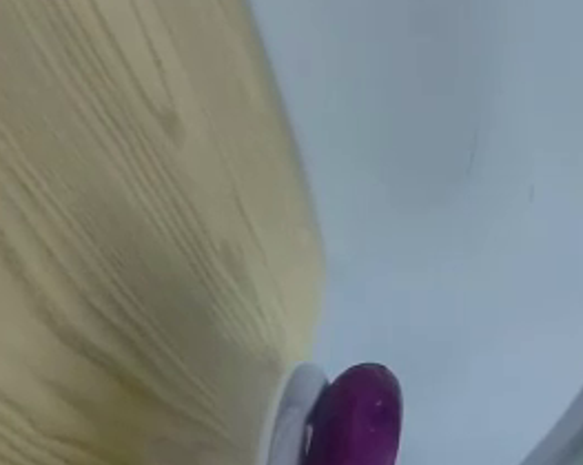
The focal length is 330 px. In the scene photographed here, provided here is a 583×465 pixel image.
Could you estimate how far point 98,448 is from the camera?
0.401ft

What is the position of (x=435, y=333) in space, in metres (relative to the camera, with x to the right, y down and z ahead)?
(0.311, 0.201, 0.668)

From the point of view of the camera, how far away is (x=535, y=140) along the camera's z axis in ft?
1.368

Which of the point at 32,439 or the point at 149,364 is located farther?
the point at 149,364

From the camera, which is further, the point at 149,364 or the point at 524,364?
the point at 524,364

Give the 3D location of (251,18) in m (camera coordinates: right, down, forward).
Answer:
(-0.042, -0.259, 0.389)

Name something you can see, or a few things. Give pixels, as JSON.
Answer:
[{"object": "eggplant", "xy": [355, 430]}]

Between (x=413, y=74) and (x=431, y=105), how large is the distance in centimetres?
4.6

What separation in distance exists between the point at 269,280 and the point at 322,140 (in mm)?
236

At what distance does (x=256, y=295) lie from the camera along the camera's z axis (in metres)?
0.313

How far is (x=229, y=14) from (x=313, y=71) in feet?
0.448

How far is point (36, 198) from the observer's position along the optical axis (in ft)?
0.400

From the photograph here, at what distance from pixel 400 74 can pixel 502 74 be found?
125 millimetres

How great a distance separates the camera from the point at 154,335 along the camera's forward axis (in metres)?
0.177

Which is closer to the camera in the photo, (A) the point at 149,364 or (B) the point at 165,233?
(A) the point at 149,364

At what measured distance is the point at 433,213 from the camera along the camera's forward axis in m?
0.515

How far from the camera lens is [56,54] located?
0.451 ft

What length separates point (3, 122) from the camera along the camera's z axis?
11.0cm
